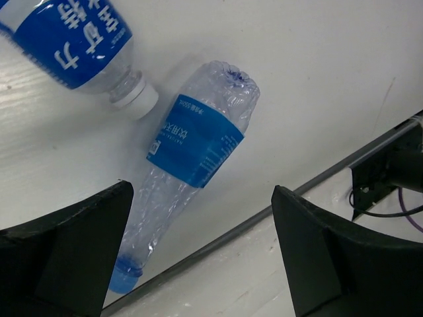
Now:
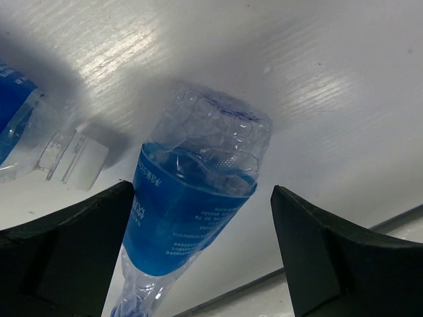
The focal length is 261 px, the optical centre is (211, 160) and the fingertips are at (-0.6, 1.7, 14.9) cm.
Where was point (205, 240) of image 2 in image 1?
[218, 164]
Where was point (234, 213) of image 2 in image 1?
[235, 146]
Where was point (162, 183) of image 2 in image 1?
[204, 112]
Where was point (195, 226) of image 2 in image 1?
[219, 146]
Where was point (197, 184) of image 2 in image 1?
[228, 117]
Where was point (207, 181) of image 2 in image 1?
[230, 117]
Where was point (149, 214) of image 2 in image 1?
[192, 135]
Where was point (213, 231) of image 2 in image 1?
[224, 157]
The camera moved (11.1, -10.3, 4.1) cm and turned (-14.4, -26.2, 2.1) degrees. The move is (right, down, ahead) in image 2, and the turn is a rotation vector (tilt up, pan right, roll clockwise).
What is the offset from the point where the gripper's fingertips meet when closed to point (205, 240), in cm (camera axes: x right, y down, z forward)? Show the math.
Same point in image 1: (218, 164)
Lens distortion: small
Corrected for the turn = (218, 164) rotated by (14.4, 26.2, -2.1) degrees = (350, 89)
Parallax in y = 89 - 240 = -151 px
Pixels from centre = 89 - 160 = -71 px
Depth = (focal length × move down - pixels from centre × move ahead) / parallax = (261 × (-10.3) - (-71) × 4.1) / (-151) = (-2688.3 - (-291.1)) / (-151) = -2397.2 / (-151) = 15.9 cm
Right of the camera = (x - centre x) × depth / focal length = (205 - 211) × 15.9 / 261 = -0.4 cm
Down from the camera = (y - centre y) × depth / focal length = (240 - 160) × 15.9 / 261 = 4.9 cm
From the fingertips = (right, down, depth) - fingertips = (-0.4, 4.9, 15.9) - (-0.6, 1.7, 14.9) = (0.2, 3.2, 1.0) cm
Between the fingers? no
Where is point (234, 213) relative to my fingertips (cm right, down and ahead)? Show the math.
Same point in image 1: (235, 146)
Lens distortion: small
Corrected for the turn = (235, 146) rotated by (14.4, 26.2, -2.1) degrees = (374, 64)
Parallax in y = 64 - 213 = -149 px
Pixels from centre = 64 - 160 = -96 px
Depth = (focal length × move down - pixels from centre × move ahead) / parallax = (261 × (-10.3) - (-96) × 4.1) / (-149) = (-2688.3 - (-393.6)) / (-149) = -2294.7 / (-149) = 15.4 cm
Right of the camera = (x - centre x) × depth / focal length = (234 - 211) × 15.4 / 261 = 1.4 cm
Down from the camera = (y - centre y) × depth / focal length = (213 - 160) × 15.4 / 261 = 3.1 cm
From the fingertips = (right, down, depth) - fingertips = (1.4, 3.1, 15.4) - (-0.6, 1.7, 14.9) = (2.0, 1.4, 0.5) cm
Between the fingers? maybe
